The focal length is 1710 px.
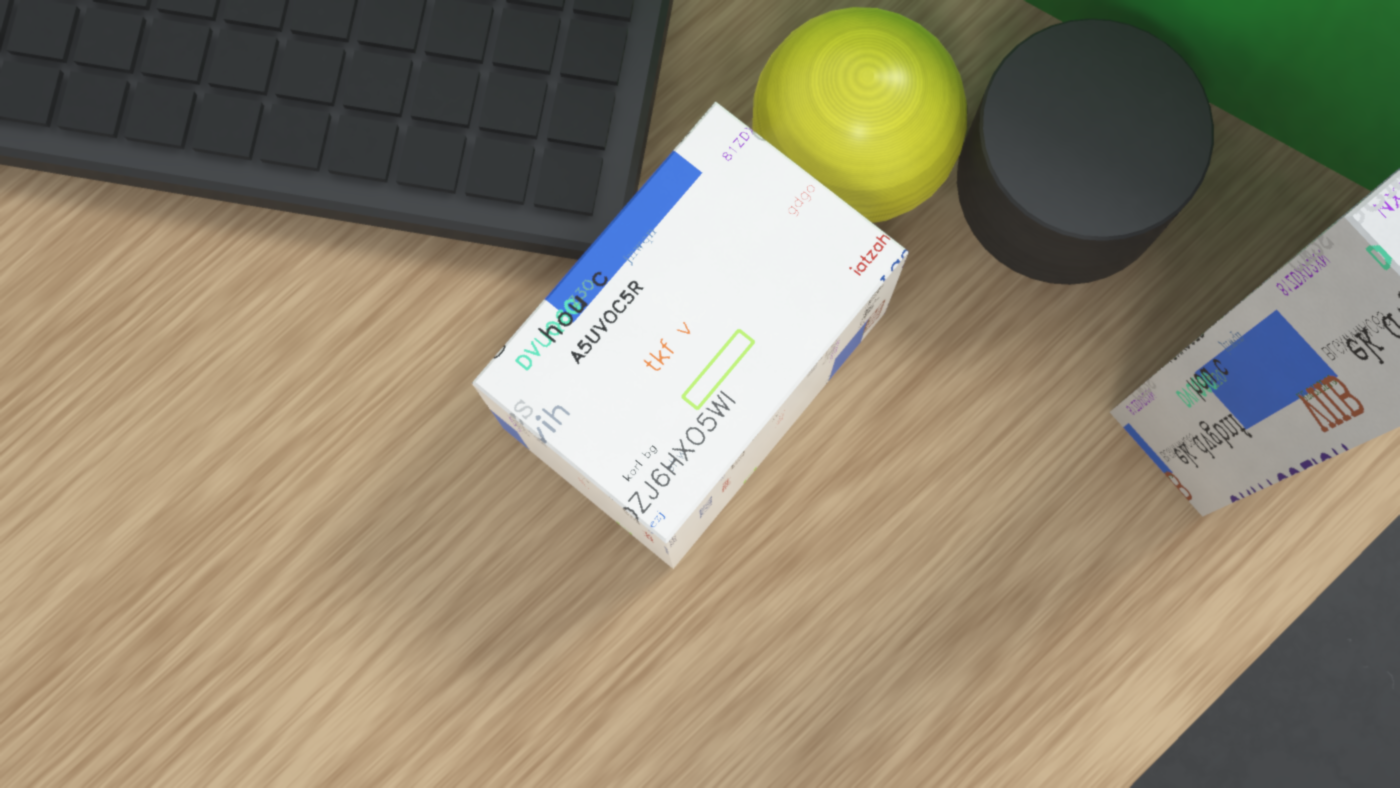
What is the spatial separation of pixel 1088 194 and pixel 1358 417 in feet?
0.371

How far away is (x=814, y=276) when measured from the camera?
0.410 metres

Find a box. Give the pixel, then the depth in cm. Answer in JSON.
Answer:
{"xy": [693, 333], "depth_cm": 40.7}

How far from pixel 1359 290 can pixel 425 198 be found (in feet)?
0.832

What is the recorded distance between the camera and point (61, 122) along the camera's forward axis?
468 millimetres

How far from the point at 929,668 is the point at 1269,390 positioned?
129mm

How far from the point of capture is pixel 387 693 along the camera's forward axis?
45.3 centimetres

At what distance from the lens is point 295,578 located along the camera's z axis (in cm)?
46.0

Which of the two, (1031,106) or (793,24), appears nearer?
(1031,106)

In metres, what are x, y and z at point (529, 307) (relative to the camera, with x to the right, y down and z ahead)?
(-0.047, -0.024, 0.474)

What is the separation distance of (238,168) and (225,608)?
12.0cm

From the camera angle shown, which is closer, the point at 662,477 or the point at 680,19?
the point at 662,477

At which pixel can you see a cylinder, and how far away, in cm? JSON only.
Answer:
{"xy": [1083, 150], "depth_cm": 43.4}

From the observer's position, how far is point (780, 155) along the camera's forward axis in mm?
416

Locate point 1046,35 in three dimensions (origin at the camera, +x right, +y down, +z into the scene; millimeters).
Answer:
(89, -92, 440)

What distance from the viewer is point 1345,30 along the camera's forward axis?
0.414 m

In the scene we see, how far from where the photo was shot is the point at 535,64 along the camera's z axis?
0.470 m

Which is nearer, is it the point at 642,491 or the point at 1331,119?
the point at 642,491

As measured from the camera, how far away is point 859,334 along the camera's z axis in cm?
45.1
